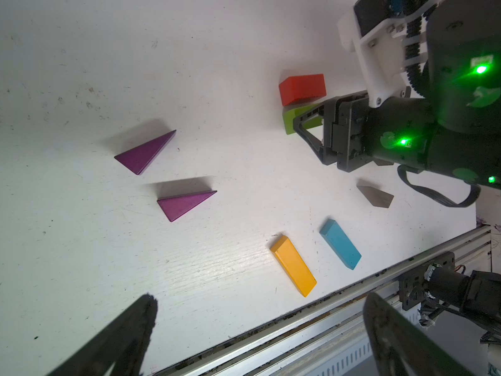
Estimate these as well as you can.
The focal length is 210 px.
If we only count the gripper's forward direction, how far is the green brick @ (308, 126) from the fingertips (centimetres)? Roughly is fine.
21 cm
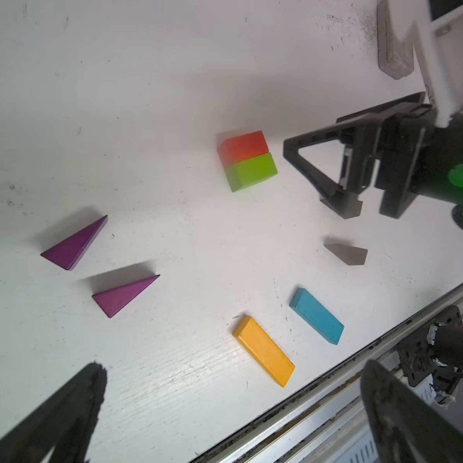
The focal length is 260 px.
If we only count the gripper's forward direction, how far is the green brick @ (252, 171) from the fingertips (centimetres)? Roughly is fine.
26 cm
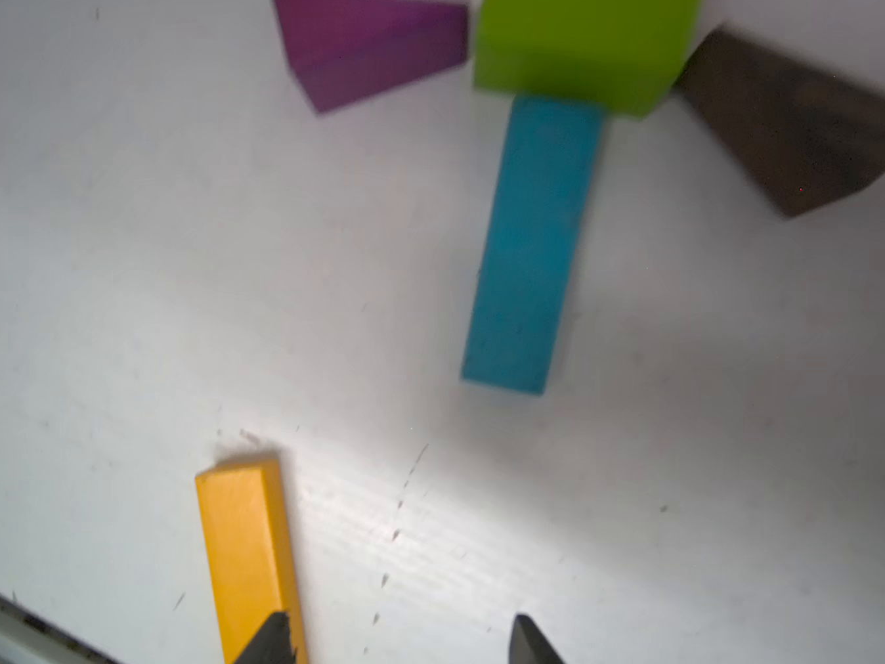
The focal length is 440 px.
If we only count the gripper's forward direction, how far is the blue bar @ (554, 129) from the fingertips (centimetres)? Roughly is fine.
11 cm
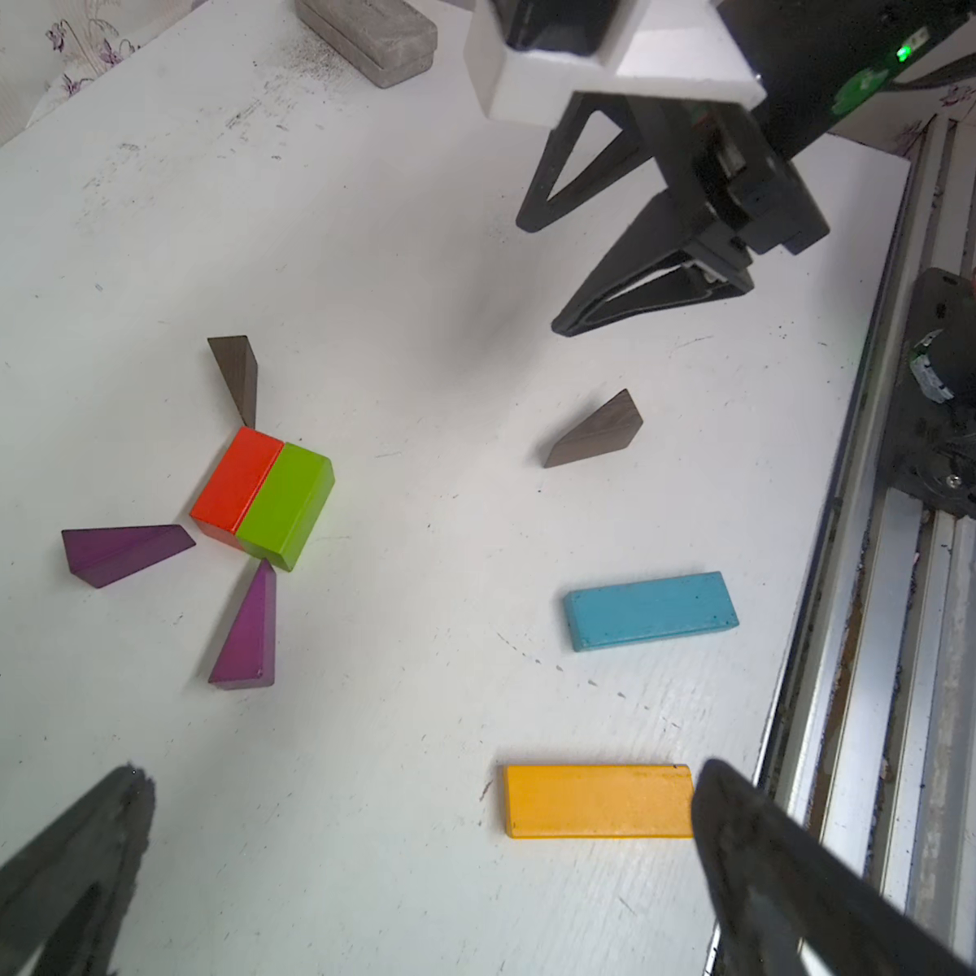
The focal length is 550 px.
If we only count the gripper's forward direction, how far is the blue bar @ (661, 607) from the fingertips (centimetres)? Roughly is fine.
18 cm
